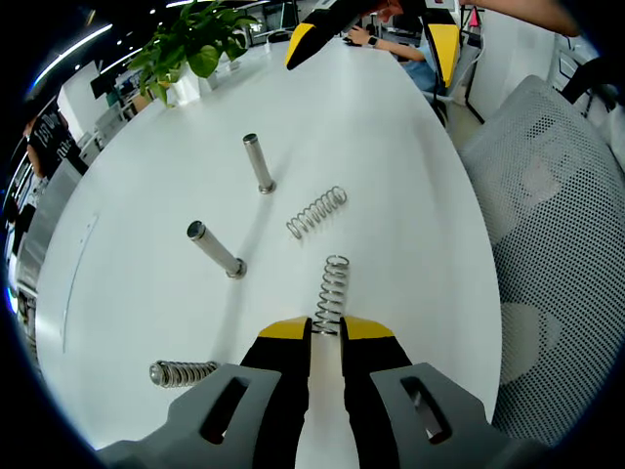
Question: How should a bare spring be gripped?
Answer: Grip it gently across the coils so it doesn't bend or spring away.

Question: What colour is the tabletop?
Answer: White

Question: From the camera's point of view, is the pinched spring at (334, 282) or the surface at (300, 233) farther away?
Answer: the surface at (300, 233)

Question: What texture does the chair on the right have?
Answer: It has a mesh texture dotted with many tiny holes.

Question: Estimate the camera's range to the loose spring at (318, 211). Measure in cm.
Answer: 17.0 centimetres

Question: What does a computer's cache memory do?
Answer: It keeps frequently used data close at hand so the processor can reach it faster.

